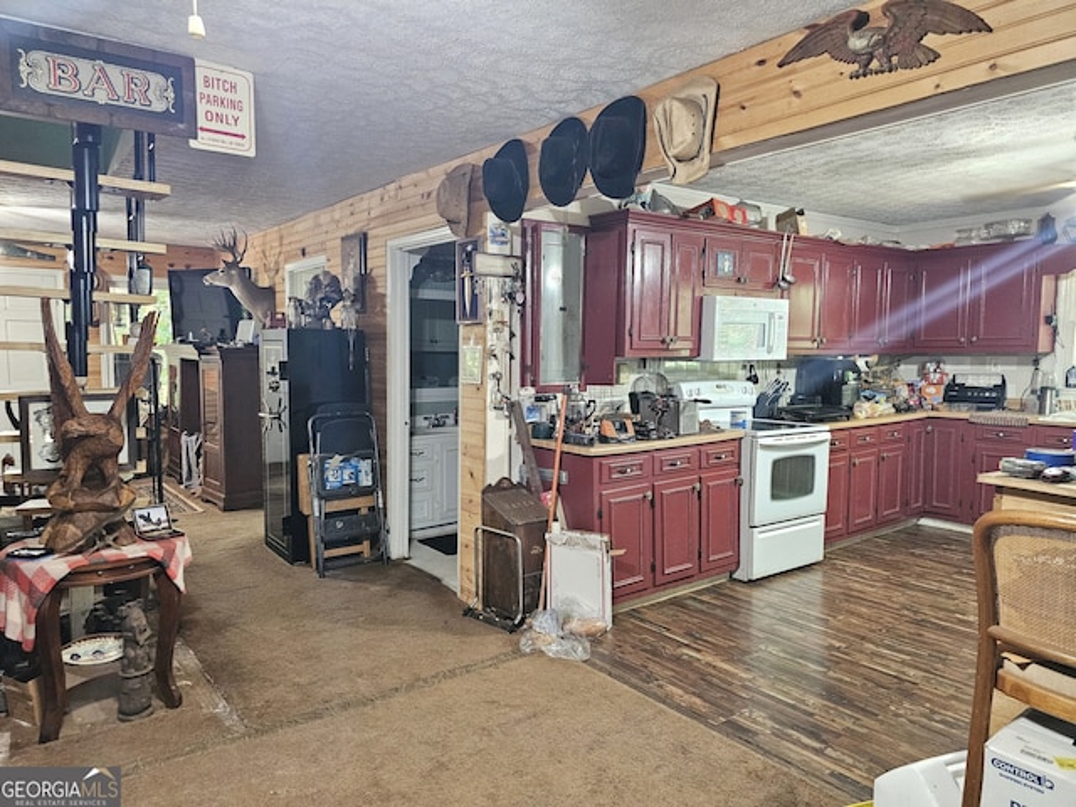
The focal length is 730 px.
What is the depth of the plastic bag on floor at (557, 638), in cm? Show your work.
Endpoints: (519, 637), (590, 648)
Actual size ≈ 35.2 cm
Apparent size = sqrt((590 - 519)^2 + (648 - 637)^2) = 72 px
Distance from the camera = focal length * actual size / apparent size = 730 * 35.2 / 72 = 356.9 cm
